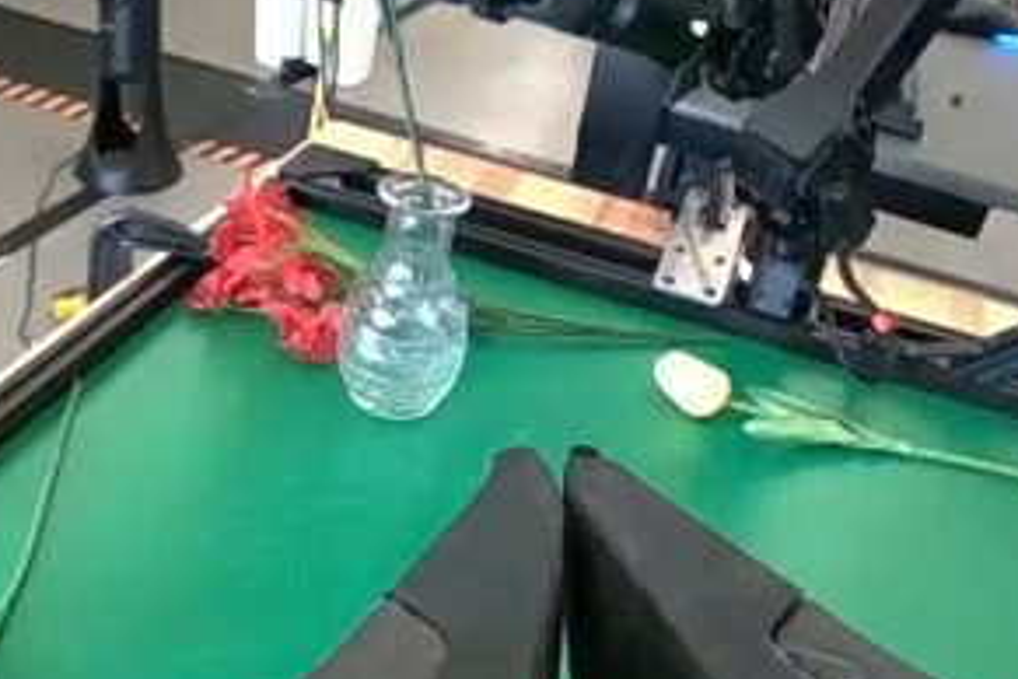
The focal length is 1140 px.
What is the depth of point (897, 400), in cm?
75.7
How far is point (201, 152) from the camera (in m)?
2.949
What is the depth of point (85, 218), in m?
2.597
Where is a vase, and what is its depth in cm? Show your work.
Pixel: (404, 320)
Edges: (402, 421), (407, 177)
Span in pixels = sqrt((407 - 402)**2 + (421 - 177)**2) = 244 px
True span ~ 14.2 cm
Depth = focal length * true span / span in pixels = 1140 * 14.2 / 244 = 66.3 cm
